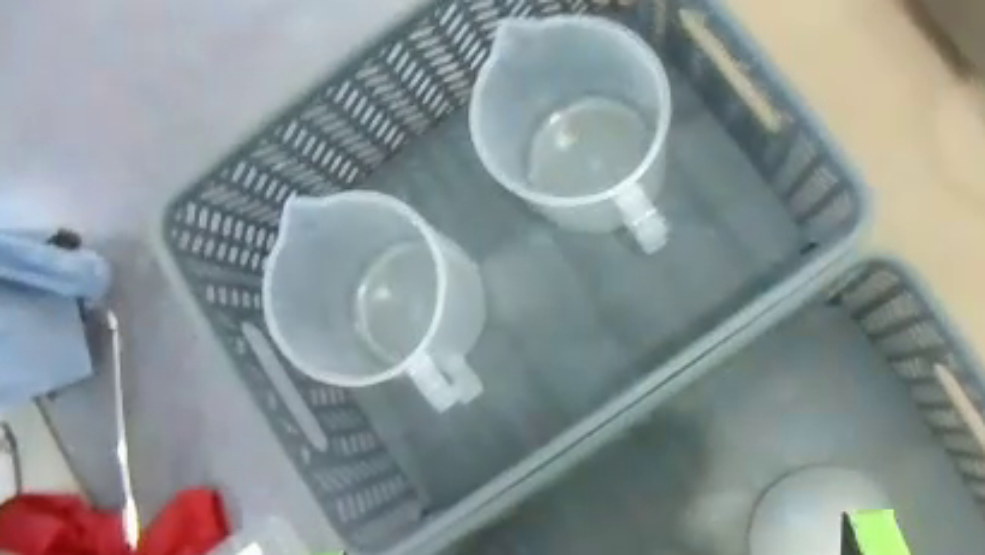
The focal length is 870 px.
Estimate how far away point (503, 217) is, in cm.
52.8
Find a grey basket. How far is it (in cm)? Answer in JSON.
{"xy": [594, 320], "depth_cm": 51.2}
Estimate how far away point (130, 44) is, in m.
1.66
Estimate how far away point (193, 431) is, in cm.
155.2
